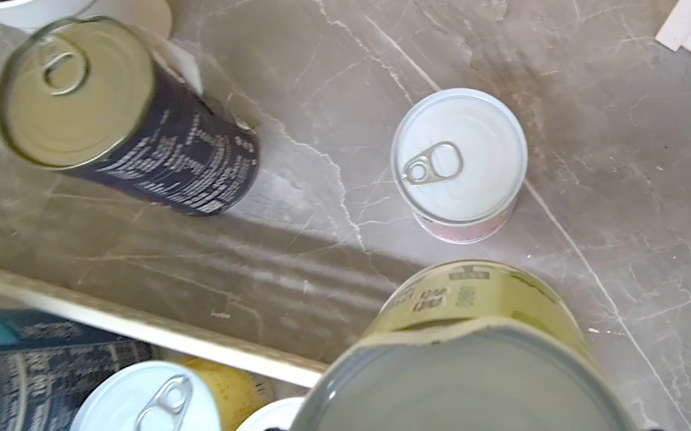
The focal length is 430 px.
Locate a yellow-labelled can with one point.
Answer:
(471, 371)

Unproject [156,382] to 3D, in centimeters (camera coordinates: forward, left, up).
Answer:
(25.1, 8.9, -7.8)

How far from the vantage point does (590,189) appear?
0.269m

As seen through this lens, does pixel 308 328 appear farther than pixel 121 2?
No

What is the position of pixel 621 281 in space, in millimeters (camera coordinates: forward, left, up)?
(253, -181, -41)

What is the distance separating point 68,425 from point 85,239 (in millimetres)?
136

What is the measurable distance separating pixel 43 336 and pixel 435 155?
8.28 inches

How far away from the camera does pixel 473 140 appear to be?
9.25 inches

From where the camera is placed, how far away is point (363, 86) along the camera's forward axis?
32.7 centimetres

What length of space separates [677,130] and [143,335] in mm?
341

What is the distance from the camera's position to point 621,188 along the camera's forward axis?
264 mm

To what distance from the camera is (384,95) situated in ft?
1.054

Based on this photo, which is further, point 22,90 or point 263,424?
point 22,90

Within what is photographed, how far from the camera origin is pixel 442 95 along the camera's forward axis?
0.797 ft

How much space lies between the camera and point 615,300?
0.826ft

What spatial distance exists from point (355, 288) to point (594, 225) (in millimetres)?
166

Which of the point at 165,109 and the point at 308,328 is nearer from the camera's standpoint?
the point at 165,109

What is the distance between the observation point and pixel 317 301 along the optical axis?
0.995ft
